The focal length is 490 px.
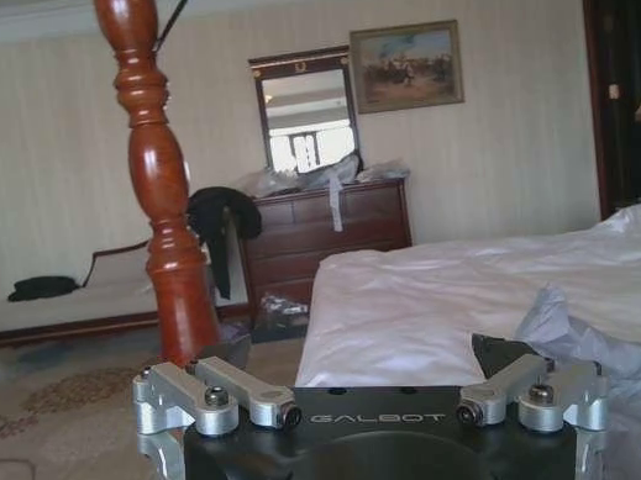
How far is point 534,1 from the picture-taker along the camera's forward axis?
11.723 ft

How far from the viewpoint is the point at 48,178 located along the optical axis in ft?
12.454

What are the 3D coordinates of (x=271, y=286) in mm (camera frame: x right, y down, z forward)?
(-336, 321, 3364)

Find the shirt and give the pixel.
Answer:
[582,326]

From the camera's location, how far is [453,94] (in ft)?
11.992

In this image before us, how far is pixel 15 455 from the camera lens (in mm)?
2020

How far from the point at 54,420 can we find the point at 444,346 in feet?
7.301

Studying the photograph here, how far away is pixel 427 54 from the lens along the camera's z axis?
142.59 inches

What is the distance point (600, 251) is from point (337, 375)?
1.000 meters

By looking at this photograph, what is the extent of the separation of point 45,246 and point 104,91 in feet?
4.226

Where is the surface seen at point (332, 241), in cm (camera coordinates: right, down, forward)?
(8.7, 0.7, 330.9)

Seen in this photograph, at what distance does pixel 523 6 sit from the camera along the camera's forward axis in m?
3.579

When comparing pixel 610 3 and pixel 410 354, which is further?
pixel 610 3

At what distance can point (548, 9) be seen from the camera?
3.576m

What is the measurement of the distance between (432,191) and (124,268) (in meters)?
2.426

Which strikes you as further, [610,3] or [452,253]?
[610,3]

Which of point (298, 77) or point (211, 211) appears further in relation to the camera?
point (298, 77)

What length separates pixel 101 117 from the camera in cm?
373.8
